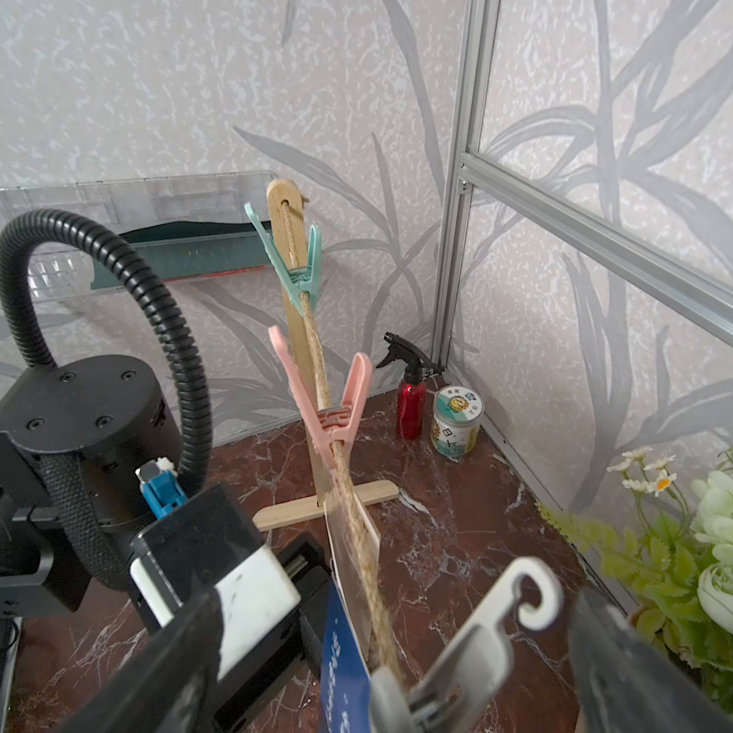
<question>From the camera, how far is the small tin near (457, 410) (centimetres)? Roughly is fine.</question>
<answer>Approx. 68 cm</answer>
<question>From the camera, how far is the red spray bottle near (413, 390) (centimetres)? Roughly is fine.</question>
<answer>Approx. 68 cm</answer>
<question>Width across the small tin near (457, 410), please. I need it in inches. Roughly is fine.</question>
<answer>Approx. 3 in</answer>
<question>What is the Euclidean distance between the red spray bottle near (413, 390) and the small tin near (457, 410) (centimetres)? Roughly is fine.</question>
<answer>Approx. 8 cm</answer>
